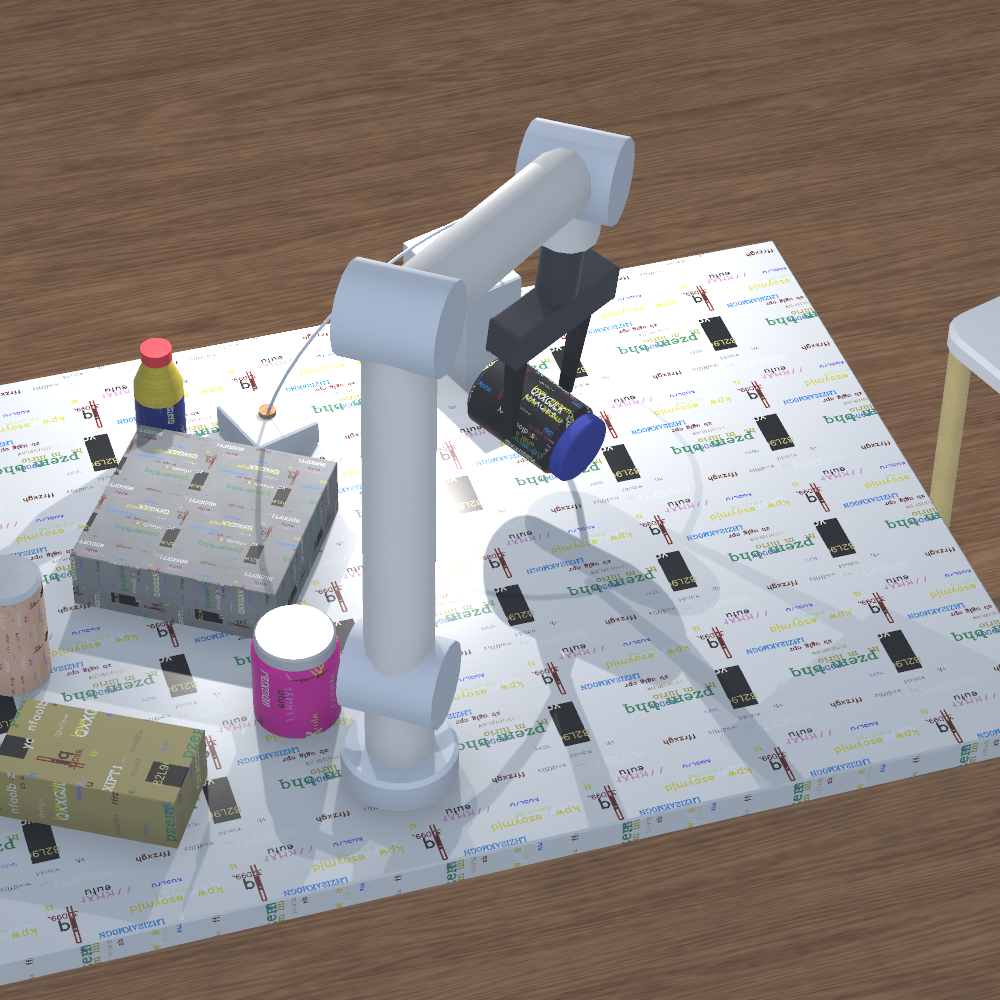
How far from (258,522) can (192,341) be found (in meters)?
1.426

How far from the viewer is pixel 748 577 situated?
3171mm

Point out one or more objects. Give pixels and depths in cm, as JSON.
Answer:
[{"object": "jar", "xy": [542, 421], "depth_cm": 314.0}]

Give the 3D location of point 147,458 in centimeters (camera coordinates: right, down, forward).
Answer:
(-33.5, -3.9, 319.1)

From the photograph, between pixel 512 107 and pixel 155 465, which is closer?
pixel 155 465

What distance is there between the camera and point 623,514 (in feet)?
10.611

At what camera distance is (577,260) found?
3.009m

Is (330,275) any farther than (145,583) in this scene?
Yes

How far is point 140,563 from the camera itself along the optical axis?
308.3 centimetres

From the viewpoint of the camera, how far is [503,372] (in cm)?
316.8

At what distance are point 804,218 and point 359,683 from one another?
2.030 metres

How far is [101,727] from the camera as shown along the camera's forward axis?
293.3cm

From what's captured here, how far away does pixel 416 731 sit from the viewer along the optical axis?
9.542 feet

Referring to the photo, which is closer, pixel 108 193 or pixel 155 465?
pixel 155 465

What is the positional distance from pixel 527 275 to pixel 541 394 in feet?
4.917

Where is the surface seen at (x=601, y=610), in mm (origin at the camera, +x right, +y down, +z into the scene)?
(95, 103, 3135)

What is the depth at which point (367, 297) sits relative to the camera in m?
2.609

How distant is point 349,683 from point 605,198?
474mm
